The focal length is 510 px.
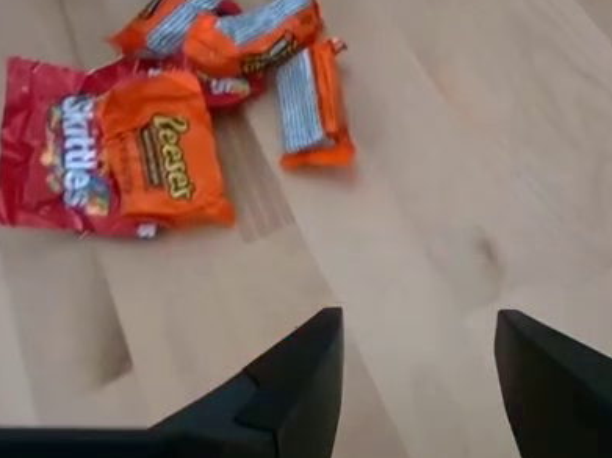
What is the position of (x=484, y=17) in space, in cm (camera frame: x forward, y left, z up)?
(26.0, -9.6, 11.3)

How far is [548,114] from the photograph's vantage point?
0.236 metres

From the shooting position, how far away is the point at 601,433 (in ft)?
0.198

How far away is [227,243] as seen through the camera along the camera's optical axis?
24.8 centimetres

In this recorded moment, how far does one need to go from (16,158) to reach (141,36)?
0.275 feet

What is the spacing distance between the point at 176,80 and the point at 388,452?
194 millimetres

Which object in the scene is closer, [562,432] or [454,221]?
[562,432]

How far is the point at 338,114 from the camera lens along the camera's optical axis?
0.242m

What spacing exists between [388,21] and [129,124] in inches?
5.65

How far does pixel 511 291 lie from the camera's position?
0.213 metres

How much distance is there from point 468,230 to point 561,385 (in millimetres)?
161

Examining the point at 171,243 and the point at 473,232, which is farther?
the point at 171,243

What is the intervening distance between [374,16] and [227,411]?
256mm

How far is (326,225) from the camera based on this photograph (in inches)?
9.47

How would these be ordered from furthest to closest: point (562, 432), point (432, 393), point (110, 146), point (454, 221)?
point (110, 146), point (454, 221), point (432, 393), point (562, 432)

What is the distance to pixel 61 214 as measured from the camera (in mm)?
254

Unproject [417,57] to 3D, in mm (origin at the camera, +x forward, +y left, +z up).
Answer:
(260, -59, 90)

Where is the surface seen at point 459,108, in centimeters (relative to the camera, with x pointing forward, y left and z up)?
(24.6, -7.8, 6.1)

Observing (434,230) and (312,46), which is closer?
(434,230)

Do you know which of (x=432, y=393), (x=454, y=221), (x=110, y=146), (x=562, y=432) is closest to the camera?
(x=562, y=432)

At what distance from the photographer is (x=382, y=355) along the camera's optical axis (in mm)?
217

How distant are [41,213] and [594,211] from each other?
257mm

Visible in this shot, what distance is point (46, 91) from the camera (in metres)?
0.261
